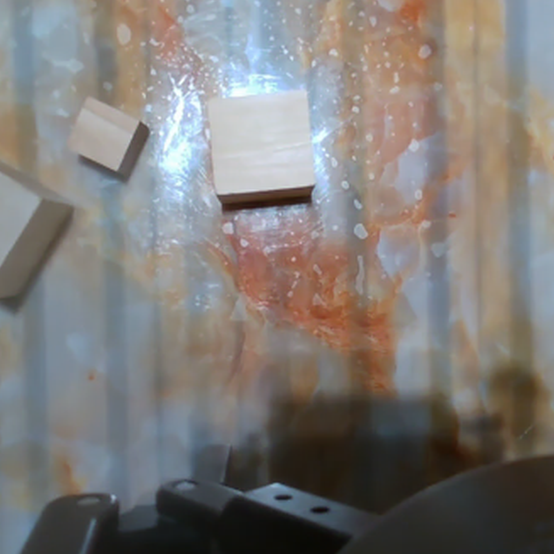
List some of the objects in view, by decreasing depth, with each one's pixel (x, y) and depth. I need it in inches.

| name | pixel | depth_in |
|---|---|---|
| wooden block | [102, 134] | 15.6 |
| wooden block | [261, 144] | 15.0 |

